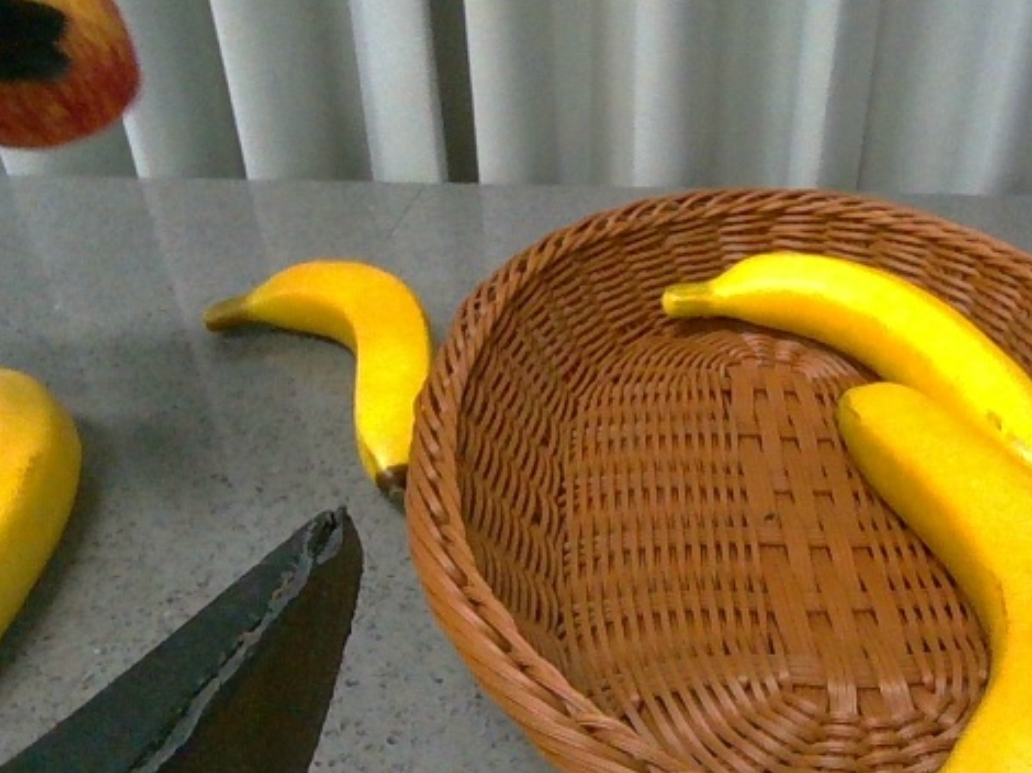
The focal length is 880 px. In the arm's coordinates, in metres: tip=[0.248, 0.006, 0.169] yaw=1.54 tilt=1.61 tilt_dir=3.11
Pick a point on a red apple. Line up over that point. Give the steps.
Red apple: pixel (27, 113)
Going straight down, the gripper lands: below the image
Gap right in the image ≈ -0.194 m
Gap up in the image ≈ 0.192 m
Image right, in the arm's axes = (cos(yaw), sin(yaw)) = (cos(1.54), sin(1.54)) = (0.031, 1.000)
Image up, in the arm's axes = (-sin(yaw), cos(yaw)) = (-1.000, 0.031)
Move = gap right · image right + gap up · image up = -0.194 · (0.031, 1.000) + 0.192 · (-1.000, 0.031) = (-0.198, -0.188) m
New position = tip + move = (0.248, 0.006) + (-0.198, -0.188) = (0.050, -0.182) m
Length of the move = √((-0.198)² + (-0.188)²) = 0.273 m
Lined up to begin with (within 0.02 m)? 0.273 ≥ 0.02, so no
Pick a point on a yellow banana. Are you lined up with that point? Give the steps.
Yellow banana: pixel (861, 310)
Going straight down, the gripper lands: below the image
Gap right in the image ≈ 0.096 m
Gap up in the image ≈ 0.267 m
Image right, in the arm's axes = (cos(yaw), sin(yaw)) = (cos(1.54), sin(1.54)) = (0.031, 1.000)
Image up, in the arm's axes = (-sin(yaw), cos(yaw)) = (-1.000, 0.031)
Move = gap right · image right + gap up · image up = 0.096 · (0.031, 1.000) + 0.267 · (-1.000, 0.031) = (-0.264, 0.104) m
New position = tip + move = (0.248, 0.006) + (-0.264, 0.104) = (-0.016, 0.110) m
Length of the move = √((-0.264)² + 0.104²) = 0.284 m
Lined up (within 0.02 m)? 0.284 ≥ 0.02, so no
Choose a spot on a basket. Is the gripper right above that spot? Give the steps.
Basket: pixel (662, 563)
Going straight down, the gripper lands: below the image
Gap right in the image ≈ 0.003 m
Gap up in the image ≈ 0.147 m
Image right, in the arm's axes = (cos(yaw), sin(yaw)) = (cos(1.54), sin(1.54)) = (0.031, 1.000)
Image up, in the arm's axes = (-sin(yaw), cos(yaw)) = (-1.000, 0.031)
Move = gap right · image right + gap up · image up = 0.003 · (0.031, 1.000) + 0.147 · (-1.000, 0.031) = (-0.147, 0.008) m
New position = tip + move = (0.248, 0.006) + (-0.147, 0.008) = (0.101, 0.014) m
Length of the move = √((-0.147)² + 0.008²) = 0.147 m
Lined up (within 0.02 m)? 0.147 ≥ 0.02, so no
